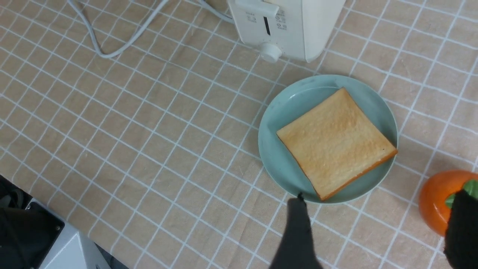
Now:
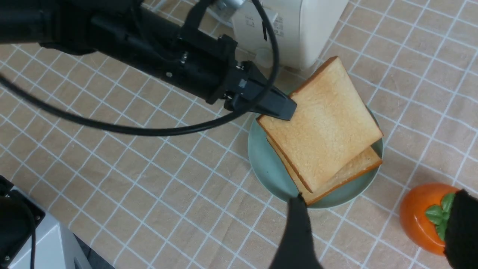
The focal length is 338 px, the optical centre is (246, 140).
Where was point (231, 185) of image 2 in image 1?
[244, 184]
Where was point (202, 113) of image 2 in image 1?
[210, 114]
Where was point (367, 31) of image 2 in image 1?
[374, 16]
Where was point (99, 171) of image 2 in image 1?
[114, 178]
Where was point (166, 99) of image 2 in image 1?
[173, 102]
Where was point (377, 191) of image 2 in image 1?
[394, 182]
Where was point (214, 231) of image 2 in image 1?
[231, 232]
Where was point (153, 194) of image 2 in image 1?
[168, 197]
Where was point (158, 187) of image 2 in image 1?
[172, 190]
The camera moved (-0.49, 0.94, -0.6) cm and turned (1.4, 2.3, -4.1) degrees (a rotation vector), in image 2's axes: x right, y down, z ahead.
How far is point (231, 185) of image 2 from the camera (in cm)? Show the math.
Same point in image 1: (244, 184)
Lens distortion: small
With the camera's turn undone = (244, 184) rotated by (-1.4, -2.3, 4.1) degrees = (227, 192)
Shift in y = 192 - 185 = 7 px, too small to triangulate
Estimated depth ≈ 49.7 cm
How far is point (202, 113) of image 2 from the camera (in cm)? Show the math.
Same point in image 1: (210, 114)
Lens distortion: small
With the camera's turn undone = (210, 114) rotated by (-1.4, -2.3, 4.1) degrees = (198, 119)
Shift in y = 119 - 113 = 6 px, too small to triangulate
Estimated depth ≈ 54.9 cm
